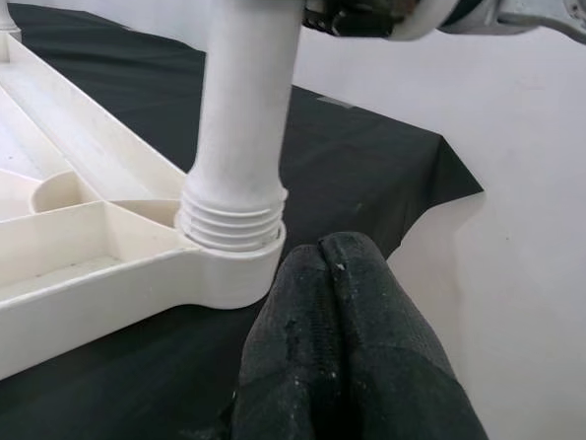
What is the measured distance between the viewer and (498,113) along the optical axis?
52.9 cm

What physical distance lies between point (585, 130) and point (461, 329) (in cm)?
35.8

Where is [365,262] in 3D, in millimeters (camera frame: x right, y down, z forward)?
(14, 8, 77)

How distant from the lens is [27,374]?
0.526 feet

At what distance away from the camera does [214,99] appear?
0.180m

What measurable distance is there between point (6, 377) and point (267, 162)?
141mm

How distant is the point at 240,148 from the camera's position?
0.623ft

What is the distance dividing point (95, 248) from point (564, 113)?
1.776ft

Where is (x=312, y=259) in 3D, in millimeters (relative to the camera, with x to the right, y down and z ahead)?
(4, 8, 81)

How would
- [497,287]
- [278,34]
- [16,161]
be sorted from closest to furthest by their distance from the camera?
[278,34]
[16,161]
[497,287]

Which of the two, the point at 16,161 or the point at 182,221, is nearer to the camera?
the point at 182,221

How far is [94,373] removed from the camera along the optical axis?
167 millimetres

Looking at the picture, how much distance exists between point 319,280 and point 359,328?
13 mm

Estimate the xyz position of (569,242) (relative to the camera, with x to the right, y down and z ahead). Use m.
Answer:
(0.376, 0.030, 0.533)

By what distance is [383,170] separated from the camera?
0.449m

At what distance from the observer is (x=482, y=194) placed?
1.891 feet

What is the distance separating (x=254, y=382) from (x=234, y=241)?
0.144 metres

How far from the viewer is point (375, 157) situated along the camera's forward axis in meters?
0.475

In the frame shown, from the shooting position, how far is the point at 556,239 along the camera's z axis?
541mm

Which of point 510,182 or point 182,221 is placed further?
point 510,182

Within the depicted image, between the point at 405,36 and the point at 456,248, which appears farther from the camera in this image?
the point at 456,248

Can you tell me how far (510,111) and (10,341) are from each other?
573 mm

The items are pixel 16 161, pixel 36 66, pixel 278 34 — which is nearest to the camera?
pixel 278 34
